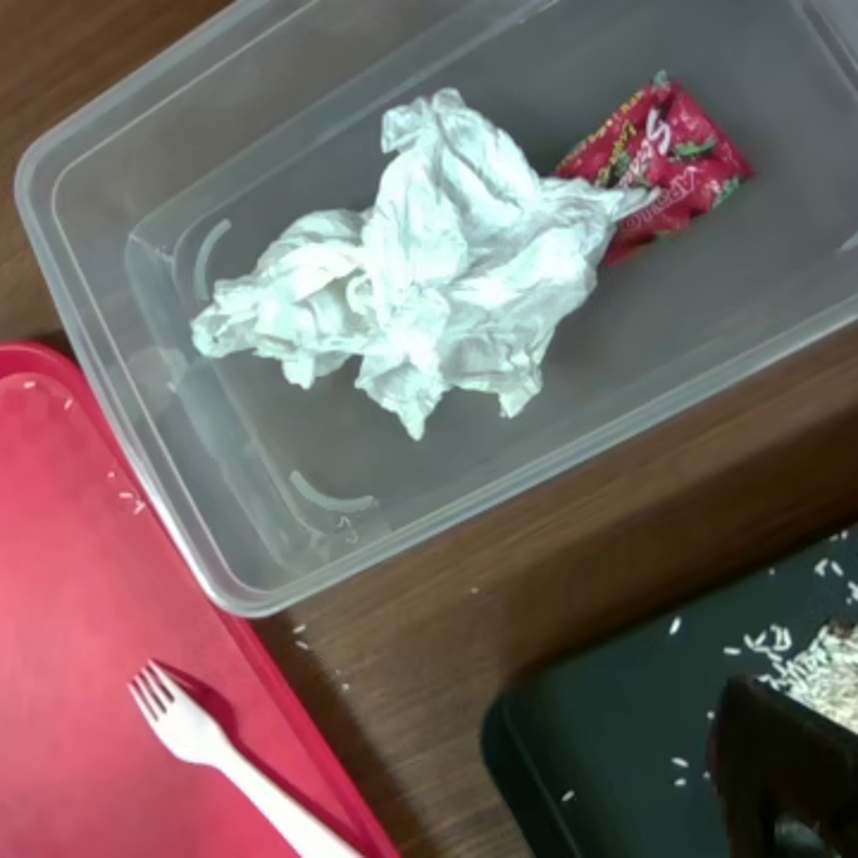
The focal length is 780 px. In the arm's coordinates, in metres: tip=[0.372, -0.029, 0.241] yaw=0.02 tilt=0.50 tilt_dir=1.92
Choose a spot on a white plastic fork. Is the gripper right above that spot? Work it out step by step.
White plastic fork: at (184, 725)
Going straight down, the gripper lands at: (433, 543)
Gap right in the image ≈ -0.117 m
Gap up in the image ≈ -0.092 m
Image right, in the arm's axes = (cos(yaw), sin(yaw)) = (cos(0.02), sin(0.02)) = (1.000, 0.020)
Image up, in the arm's axes = (-sin(yaw), cos(yaw)) = (-0.020, 1.000)
Move = gap right × image right + gap up × image up = -0.117 × (1.000, 0.020) + (-0.092) × (-0.020, 1.000) = (-0.115, -0.094) m
Target = tip + move = (0.372, -0.029) + (-0.115, -0.094) = (0.257, -0.123) m
Distance to move = √((-0.115)² + (-0.094)²) = 0.149 m
Lined up (within 0.02 m)? 0.149 ≥ 0.02, so no
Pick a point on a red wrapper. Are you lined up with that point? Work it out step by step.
Red wrapper: at (661, 146)
Going straight down, the gripper lands at: (433, 543)
Gap right in the image ≈ 0.089 m
Gap up in the image ≈ 0.156 m
Image right, in the arm's axes = (cos(yaw), sin(yaw)) = (cos(0.02), sin(0.02)) = (1.000, 0.020)
Image up, in the arm's axes = (-sin(yaw), cos(yaw)) = (-0.020, 1.000)
Move = gap right × image right + gap up × image up = 0.089 × (1.000, 0.020) + 0.156 × (-0.020, 1.000) = (0.086, 0.158) m
Target = tip + move = (0.372, -0.029) + (0.086, 0.158) = (0.458, 0.129) m
Distance to move = √(0.086² + 0.158²) = 0.180 m
Lined up (within 0.02 m)? 0.180 ≥ 0.02, so no
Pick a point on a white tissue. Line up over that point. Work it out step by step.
White tissue: at (427, 284)
Going straight down, the gripper lands at: (433, 543)
Gap right in the image ≈ -0.003 m
Gap up in the image ≈ 0.100 m
Image right, in the arm's axes = (cos(yaw), sin(yaw)) = (cos(0.02), sin(0.02)) = (1.000, 0.020)
Image up, in the arm's axes = (-sin(yaw), cos(yaw)) = (-0.020, 1.000)
Move = gap right × image right + gap up × image up = -0.003 × (1.000, 0.020) + 0.100 × (-0.020, 1.000) = (-0.005, 0.100) m
Target = tip + move = (0.372, -0.029) + (-0.005, 0.100) = (0.367, 0.071) m
Distance to move = √((-0.005)² + 0.100²) = 0.100 m
Lined up before the move (within 0.02 m)? 0.100 ≥ 0.02, so no
